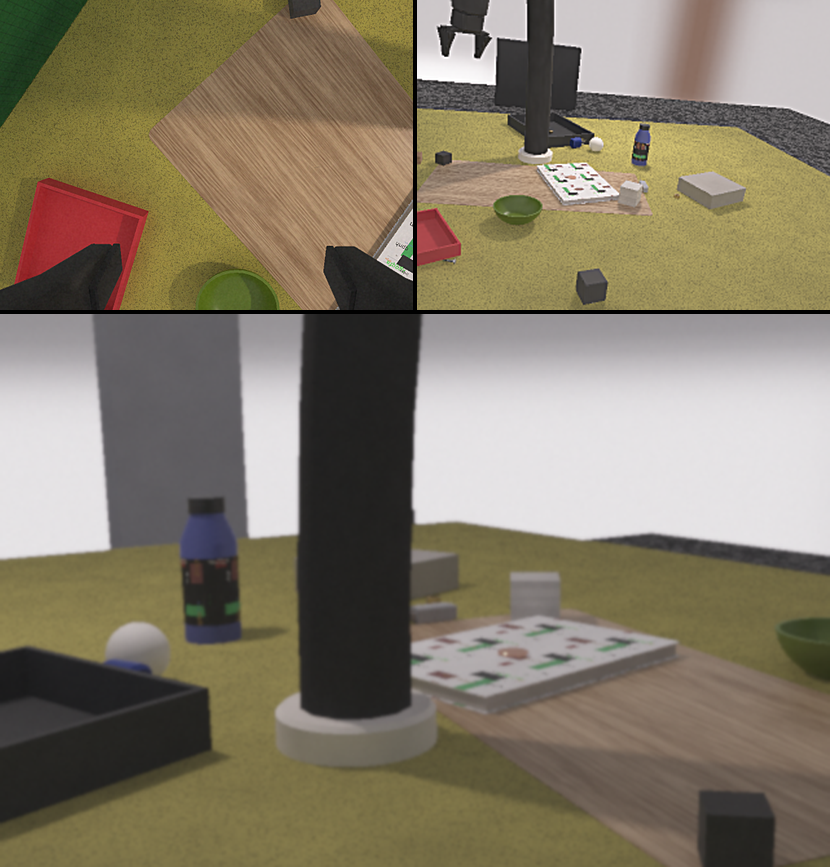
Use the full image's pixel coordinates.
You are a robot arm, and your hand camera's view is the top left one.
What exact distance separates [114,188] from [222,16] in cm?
22.1

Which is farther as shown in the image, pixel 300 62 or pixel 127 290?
pixel 127 290

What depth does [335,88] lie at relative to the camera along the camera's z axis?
359mm

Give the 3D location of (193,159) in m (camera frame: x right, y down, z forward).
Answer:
(-0.014, 0.005, 0.385)

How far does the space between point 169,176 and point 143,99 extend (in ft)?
0.29

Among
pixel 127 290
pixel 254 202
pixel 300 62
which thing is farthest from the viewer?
pixel 127 290

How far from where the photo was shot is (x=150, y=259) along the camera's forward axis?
0.41m

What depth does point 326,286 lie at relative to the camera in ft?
1.27

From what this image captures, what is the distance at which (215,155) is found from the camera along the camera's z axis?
382 millimetres

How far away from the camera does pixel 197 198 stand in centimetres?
39.2

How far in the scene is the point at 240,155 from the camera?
0.38 m

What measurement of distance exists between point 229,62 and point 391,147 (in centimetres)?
19.4

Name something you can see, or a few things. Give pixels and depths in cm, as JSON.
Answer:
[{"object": "tray", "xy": [78, 229], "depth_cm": 40.9}, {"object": "bowl", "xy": [238, 308], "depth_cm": 40.0}]

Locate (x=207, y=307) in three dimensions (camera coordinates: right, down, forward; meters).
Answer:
(0.001, 0.175, 0.393)

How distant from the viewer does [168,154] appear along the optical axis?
388 millimetres

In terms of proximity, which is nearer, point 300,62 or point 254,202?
point 300,62

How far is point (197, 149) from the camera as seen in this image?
384 millimetres

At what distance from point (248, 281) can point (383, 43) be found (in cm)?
29.4
